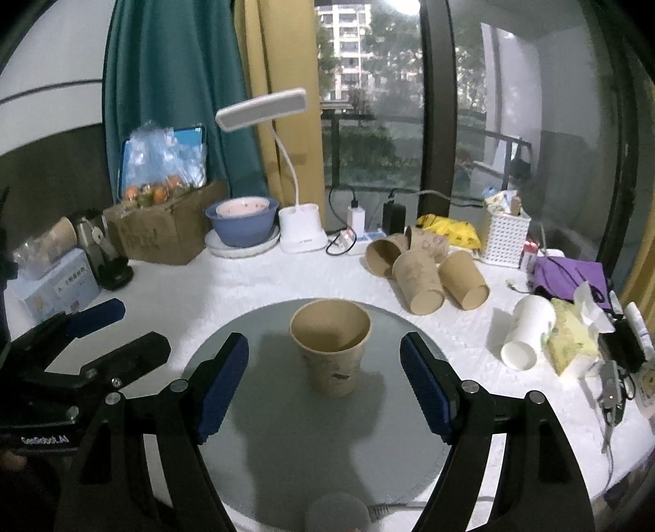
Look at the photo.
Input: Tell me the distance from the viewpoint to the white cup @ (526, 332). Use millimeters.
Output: Approximately 225 mm.
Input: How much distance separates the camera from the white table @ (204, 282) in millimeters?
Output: Approximately 436 mm.
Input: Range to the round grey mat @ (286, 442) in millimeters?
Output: Approximately 195 mm.
